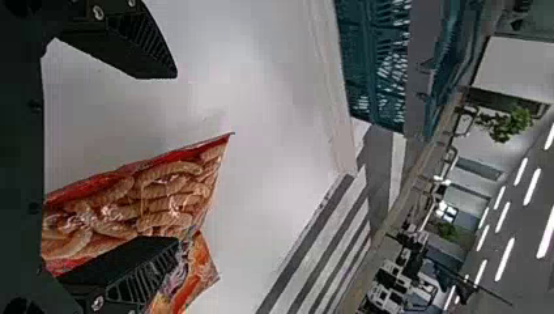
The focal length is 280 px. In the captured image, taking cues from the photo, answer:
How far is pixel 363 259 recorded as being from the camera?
6.014 meters

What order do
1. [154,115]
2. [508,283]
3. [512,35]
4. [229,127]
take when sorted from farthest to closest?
[512,35] → [508,283] → [229,127] → [154,115]

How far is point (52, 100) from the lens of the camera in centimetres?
18.5

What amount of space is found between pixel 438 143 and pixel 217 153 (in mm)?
8307

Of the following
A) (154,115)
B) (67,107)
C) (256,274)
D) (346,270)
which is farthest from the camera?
(346,270)

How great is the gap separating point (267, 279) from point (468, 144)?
12.035 metres

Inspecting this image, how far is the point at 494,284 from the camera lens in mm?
6881

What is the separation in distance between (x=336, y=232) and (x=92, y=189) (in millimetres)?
3624

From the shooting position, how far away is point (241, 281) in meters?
0.488

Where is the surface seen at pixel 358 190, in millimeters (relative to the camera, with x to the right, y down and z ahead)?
(998, 447, 3669)

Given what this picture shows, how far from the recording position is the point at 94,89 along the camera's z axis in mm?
202

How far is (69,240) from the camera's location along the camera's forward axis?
167mm

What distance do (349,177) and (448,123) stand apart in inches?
229.53

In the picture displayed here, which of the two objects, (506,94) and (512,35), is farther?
(506,94)

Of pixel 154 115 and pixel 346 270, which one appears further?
pixel 346 270

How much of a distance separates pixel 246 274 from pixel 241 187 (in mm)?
195

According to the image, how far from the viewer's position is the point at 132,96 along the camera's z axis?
0.225 metres

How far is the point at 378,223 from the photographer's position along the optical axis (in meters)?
5.738

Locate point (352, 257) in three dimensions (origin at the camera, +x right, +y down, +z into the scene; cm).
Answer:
(124.0, 177.8, 496.7)

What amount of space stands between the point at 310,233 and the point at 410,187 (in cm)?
445.5

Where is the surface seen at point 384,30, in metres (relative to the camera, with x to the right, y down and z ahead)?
(0.125, -0.152, 0.343)

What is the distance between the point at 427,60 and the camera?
0.334 metres

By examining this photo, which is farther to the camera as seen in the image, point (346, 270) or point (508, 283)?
point (508, 283)
